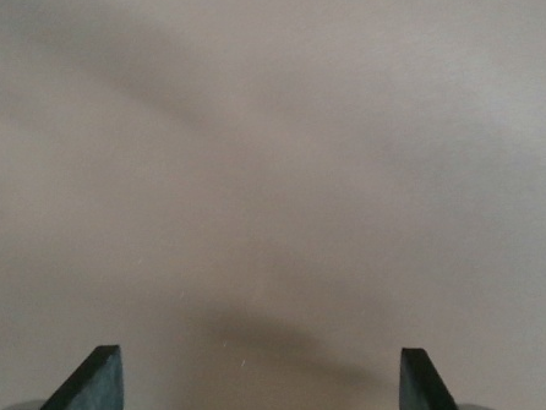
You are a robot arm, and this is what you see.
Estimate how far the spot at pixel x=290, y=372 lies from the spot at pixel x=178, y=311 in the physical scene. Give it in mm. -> I'd say 115 millimeters.
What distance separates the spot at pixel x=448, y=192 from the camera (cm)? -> Roughly 34.5 centimeters.
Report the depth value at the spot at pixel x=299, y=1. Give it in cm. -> 28.3 centimeters, roughly.
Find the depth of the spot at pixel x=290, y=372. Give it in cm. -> That's 41.4 centimeters.
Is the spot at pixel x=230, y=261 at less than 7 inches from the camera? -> no
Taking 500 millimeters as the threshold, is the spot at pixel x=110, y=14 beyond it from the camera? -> no
